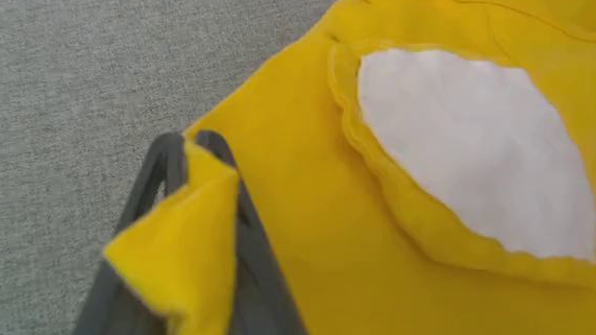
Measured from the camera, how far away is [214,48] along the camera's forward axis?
20.0 cm

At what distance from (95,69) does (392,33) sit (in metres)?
0.11

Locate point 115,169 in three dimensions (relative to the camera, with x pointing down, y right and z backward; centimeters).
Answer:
(0.1, -6.1, -17.1)

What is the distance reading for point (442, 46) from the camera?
188 millimetres

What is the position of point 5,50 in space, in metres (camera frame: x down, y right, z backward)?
(-0.045, -0.115, -0.188)

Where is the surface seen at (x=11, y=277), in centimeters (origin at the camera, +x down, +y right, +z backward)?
(3.4, -8.5, -15.2)

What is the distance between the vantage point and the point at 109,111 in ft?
0.59

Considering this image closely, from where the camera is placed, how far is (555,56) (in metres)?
0.20

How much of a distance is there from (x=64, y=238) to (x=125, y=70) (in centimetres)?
6.7

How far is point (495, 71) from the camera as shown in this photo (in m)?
0.19

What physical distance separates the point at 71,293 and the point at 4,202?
0.04 meters

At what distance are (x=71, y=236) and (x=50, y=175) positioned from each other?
23 millimetres

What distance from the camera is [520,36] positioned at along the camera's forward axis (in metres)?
0.20

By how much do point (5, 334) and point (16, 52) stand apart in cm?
10.5

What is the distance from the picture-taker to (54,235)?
0.521 ft

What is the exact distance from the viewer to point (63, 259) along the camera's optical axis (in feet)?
0.51

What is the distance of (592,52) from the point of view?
0.20 metres
